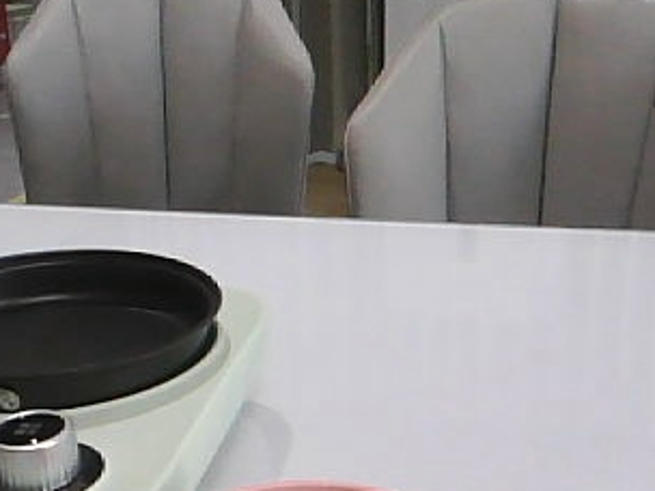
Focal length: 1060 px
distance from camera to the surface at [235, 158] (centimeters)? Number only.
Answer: 182.9
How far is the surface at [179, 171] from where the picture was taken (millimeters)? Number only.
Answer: 1869
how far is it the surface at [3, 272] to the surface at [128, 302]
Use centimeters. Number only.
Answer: 6.7
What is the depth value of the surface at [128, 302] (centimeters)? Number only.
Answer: 58.5
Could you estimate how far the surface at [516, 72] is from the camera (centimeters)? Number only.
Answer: 135.3
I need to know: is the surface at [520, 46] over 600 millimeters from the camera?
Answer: Yes
